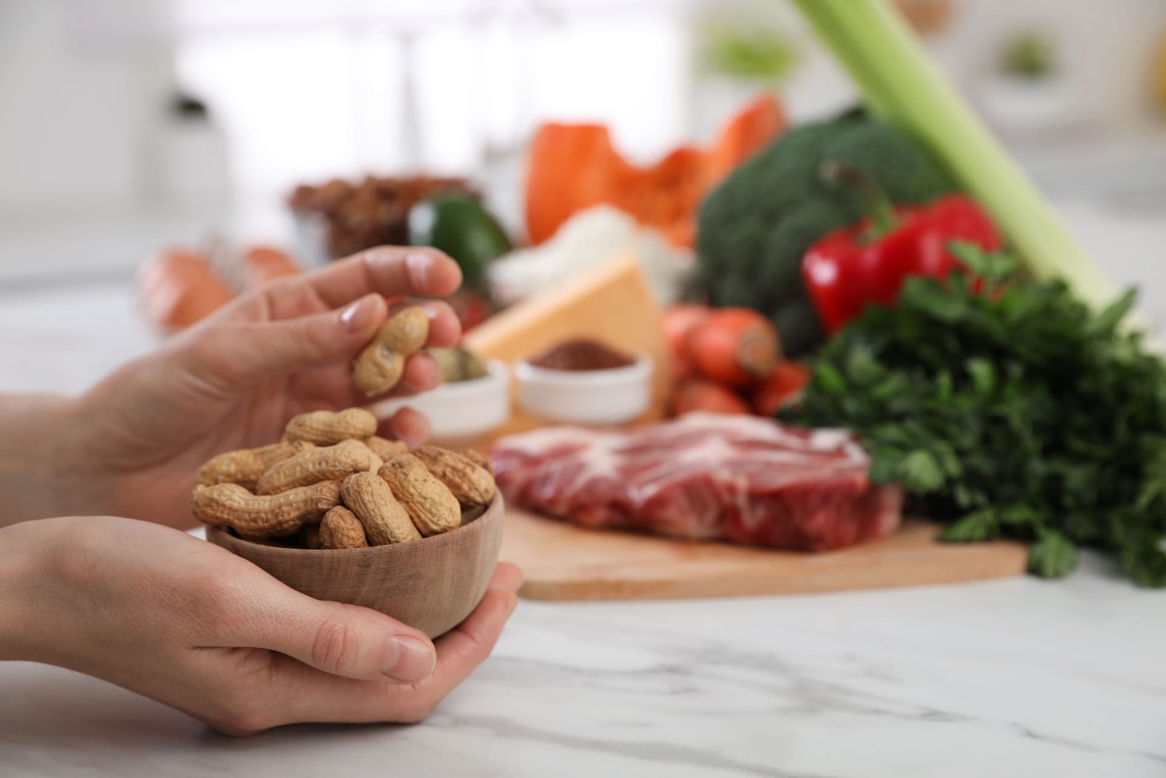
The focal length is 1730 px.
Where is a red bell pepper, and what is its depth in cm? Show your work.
Location: (889, 250)
Edge pixels: (807, 287), (979, 208)
Span in pixels = sqrt((979 - 807)**2 + (287 - 208)**2) = 189 px
Physical span ~ 10.1 cm
Depth = focal length * physical span / span in pixels = 1730 * 10.1 / 189 = 92.4 cm
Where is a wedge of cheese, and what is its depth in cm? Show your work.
Location: (583, 316)
Edge pixels: (464, 342), (660, 316)
Span in pixels = sqrt((660 - 464)**2 + (342 - 316)**2) = 198 px
Physical span ~ 10.8 cm
Depth = focal length * physical span / span in pixels = 1730 * 10.8 / 198 = 94.4 cm
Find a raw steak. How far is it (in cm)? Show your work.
Location: (703, 479)
Edge pixels: (494, 462), (899, 497)
Span in pixels = sqrt((899 - 494)**2 + (497 - 462)**2) = 407 px
Physical span ~ 17.5 cm
Depth = focal length * physical span / span in pixels = 1730 * 17.5 / 407 = 74.4 cm
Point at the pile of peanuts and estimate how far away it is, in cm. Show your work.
Location: (342, 485)
Edge pixels: (195, 488), (494, 483)
Span in pixels = sqrt((494 - 195)**2 + (488 - 483)**2) = 299 px
Physical span ~ 9.9 cm
Depth = focal length * physical span / span in pixels = 1730 * 9.9 / 299 = 57.3 cm
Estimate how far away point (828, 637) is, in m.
0.659
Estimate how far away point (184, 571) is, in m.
0.542
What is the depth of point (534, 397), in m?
0.872
